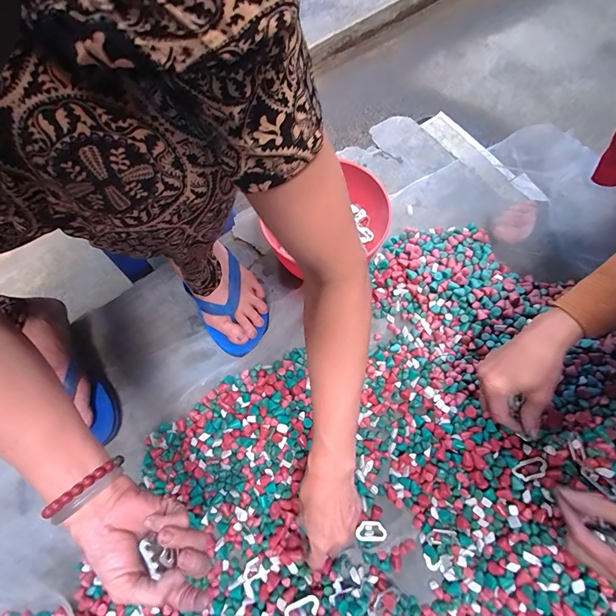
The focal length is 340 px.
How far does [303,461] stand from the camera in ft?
1.49

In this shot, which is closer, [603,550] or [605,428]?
[603,550]

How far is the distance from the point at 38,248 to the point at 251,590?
0.78 m

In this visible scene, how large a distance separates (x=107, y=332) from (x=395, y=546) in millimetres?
515

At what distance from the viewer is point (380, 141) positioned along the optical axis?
63.9 centimetres

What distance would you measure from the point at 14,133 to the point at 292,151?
12.2 cm

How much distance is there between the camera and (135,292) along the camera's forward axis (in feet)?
1.82

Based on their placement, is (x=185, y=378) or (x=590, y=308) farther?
(x=185, y=378)

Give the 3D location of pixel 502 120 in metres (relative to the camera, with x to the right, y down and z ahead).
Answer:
(0.461, -0.444, 0.796)

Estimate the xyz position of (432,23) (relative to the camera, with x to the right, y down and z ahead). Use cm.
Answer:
(34.5, -78.8, 93.3)

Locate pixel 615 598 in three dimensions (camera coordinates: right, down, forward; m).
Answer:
(0.316, 0.298, 0.346)

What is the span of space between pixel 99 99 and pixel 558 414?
54.9 cm

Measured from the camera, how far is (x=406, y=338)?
52.2cm

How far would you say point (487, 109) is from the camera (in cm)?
83.2

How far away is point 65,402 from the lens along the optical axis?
0.32 metres

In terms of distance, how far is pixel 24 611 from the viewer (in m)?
0.42

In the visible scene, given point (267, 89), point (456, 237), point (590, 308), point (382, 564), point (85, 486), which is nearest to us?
point (267, 89)

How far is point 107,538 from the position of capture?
0.30 metres

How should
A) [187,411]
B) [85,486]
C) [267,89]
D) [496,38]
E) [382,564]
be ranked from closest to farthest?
[267,89] < [85,486] < [382,564] < [187,411] < [496,38]

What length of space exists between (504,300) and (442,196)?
22.2 centimetres

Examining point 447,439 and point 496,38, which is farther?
point 496,38

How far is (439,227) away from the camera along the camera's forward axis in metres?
0.58

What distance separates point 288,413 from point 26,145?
0.41 meters
